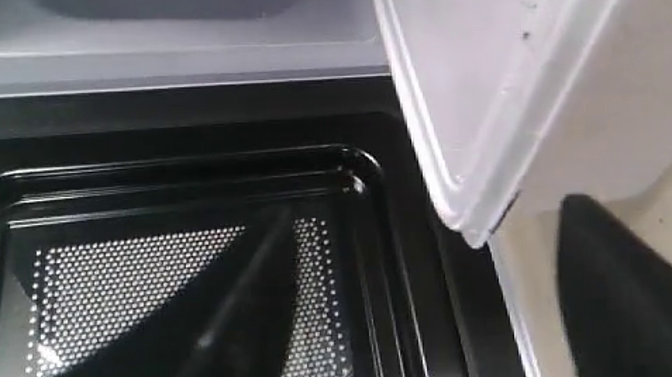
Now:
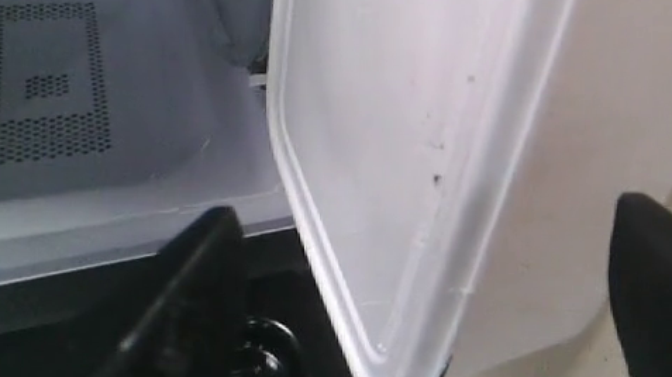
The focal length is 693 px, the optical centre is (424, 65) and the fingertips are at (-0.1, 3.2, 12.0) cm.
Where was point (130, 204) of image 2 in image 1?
[244, 36]
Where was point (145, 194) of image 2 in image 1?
[257, 30]
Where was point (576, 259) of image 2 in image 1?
[647, 126]
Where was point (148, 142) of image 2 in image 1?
out of view
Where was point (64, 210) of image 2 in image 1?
[187, 34]
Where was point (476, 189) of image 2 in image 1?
[561, 47]
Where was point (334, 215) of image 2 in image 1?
[425, 64]
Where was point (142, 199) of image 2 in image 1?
[254, 33]
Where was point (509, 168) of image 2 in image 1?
[594, 31]
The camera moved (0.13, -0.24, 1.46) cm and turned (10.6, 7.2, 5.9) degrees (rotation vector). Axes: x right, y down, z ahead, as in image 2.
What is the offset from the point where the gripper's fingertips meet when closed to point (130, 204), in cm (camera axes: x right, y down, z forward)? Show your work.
Match in image 1: (244, 36)
Lens distortion: small, but the parallax is too slight for a reliable depth
Depth by eye ≈ 26.8 cm
Right of the camera = (x - centre x) * depth / focal length = (130 - 424) * 26.8 / 693 = -11.4 cm
Down from the camera = (y - centre y) * depth / focal length = (204 - 65) * 26.8 / 693 = 5.4 cm
From the fingertips = (right, down, depth) - fingertips = (-11.4, 5.4, 26.8) - (-0.1, 3.2, 12.0) = (-11.3, 2.2, 14.8) cm
Between the fingers? no
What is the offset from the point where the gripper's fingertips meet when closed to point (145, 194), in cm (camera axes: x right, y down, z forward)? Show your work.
Match in image 1: (257, 30)
Lens distortion: small, but the parallax is too slight for a reliable depth
Depth by eye ≈ 27.9 cm
Right of the camera = (x - centre x) * depth / focal length = (145 - 424) * 27.9 / 693 = -11.2 cm
Down from the camera = (y - centre y) * depth / focal length = (194 - 65) * 27.9 / 693 = 5.2 cm
From the fingertips = (right, down, depth) - fingertips = (-11.2, 5.2, 27.9) - (-0.1, 3.2, 12.0) = (-11.1, 2.0, 15.9) cm
Between the fingers? no
